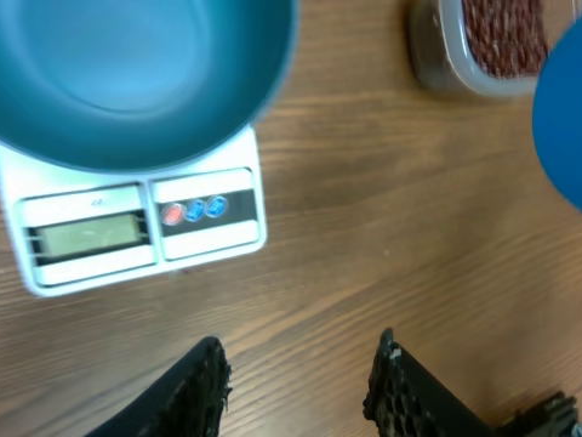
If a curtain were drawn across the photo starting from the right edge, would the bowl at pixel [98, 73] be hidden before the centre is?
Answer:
No.
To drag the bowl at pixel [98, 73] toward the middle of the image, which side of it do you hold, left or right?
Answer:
Right.
